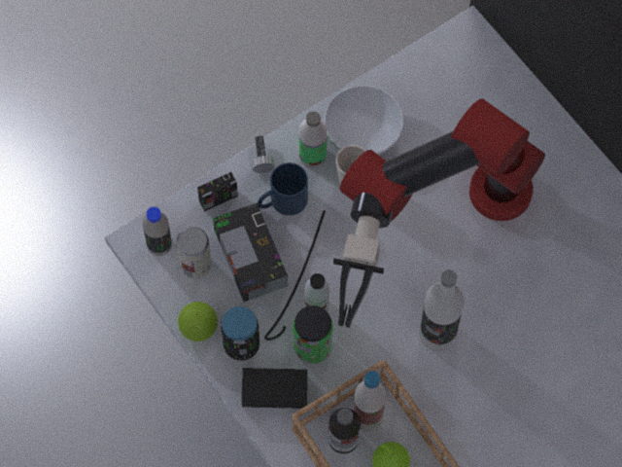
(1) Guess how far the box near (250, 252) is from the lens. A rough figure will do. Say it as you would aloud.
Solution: Twelve feet.
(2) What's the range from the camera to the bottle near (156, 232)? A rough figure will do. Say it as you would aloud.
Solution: Eleven feet.
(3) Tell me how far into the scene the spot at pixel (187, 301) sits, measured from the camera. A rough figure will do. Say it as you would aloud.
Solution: Twelve feet.
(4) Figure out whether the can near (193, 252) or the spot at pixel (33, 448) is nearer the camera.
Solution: The can near (193, 252).
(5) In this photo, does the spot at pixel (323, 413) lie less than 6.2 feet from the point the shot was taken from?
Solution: No.
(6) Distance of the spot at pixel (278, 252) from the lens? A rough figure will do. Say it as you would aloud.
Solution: Twelve feet.
